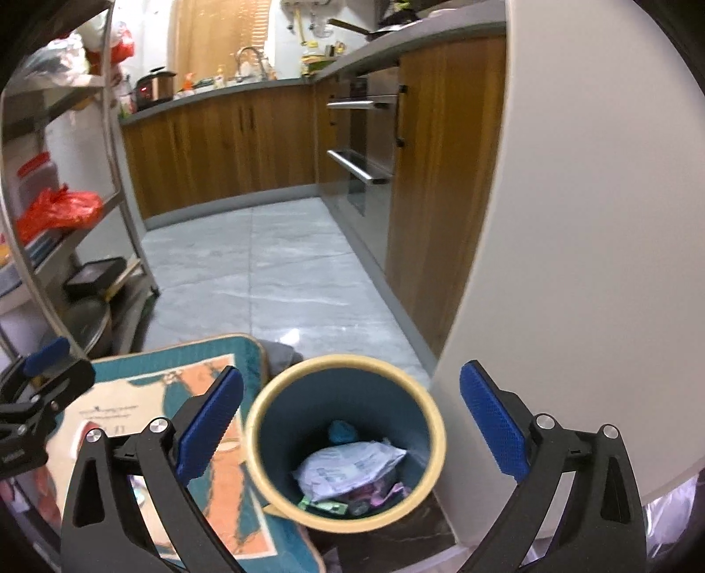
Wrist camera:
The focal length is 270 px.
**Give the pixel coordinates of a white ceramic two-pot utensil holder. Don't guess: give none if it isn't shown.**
none

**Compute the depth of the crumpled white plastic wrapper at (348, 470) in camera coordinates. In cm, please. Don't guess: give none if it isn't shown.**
~39.0 centimetres.

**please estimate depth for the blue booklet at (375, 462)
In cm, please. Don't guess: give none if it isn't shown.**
none

